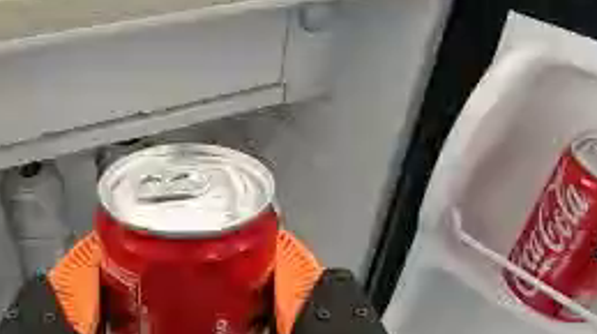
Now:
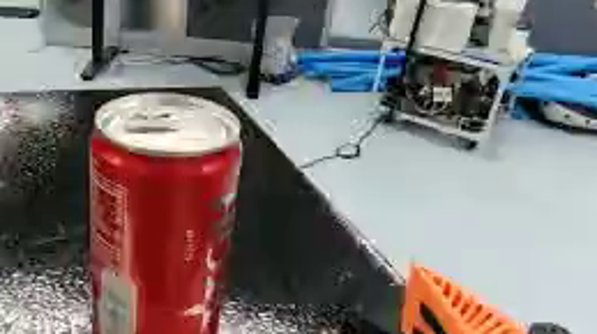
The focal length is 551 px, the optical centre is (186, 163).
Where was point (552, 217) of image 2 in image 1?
hidden
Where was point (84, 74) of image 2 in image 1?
out of view
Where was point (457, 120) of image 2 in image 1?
out of view
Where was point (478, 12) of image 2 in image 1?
out of view
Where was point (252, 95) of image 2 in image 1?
out of view
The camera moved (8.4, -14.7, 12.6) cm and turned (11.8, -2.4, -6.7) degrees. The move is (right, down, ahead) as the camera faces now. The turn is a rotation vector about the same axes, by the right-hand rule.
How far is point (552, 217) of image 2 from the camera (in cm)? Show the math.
In image 1: hidden, so can't triangulate
Depth by eye: about 203.4 cm
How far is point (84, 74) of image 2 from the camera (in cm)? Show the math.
In image 1: out of view, so can't triangulate
Depth by eye: about 298.2 cm
